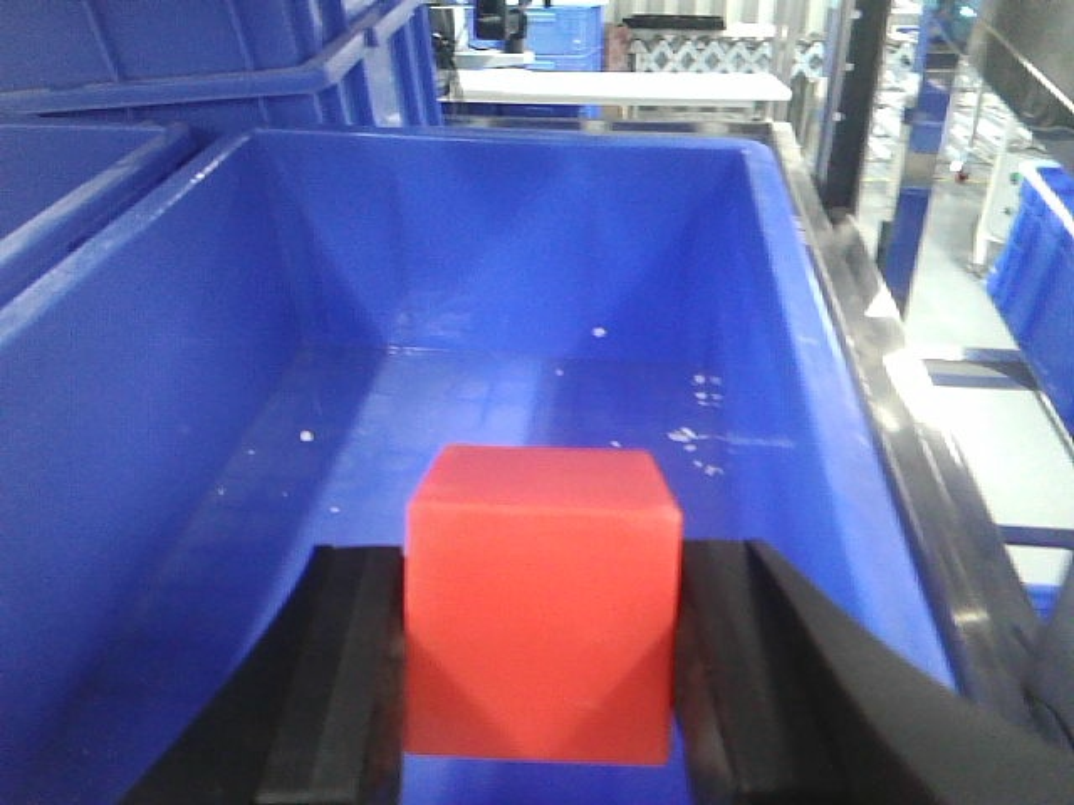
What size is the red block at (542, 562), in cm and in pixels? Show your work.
Real size ~ 4.3 cm
Edges: (536, 758), (547, 448)
Apparent size = sqrt((547 - 536)**2 + (758 - 448)**2) = 310 px
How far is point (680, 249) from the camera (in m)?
0.554
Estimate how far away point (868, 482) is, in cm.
26.7
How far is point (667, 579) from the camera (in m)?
0.104
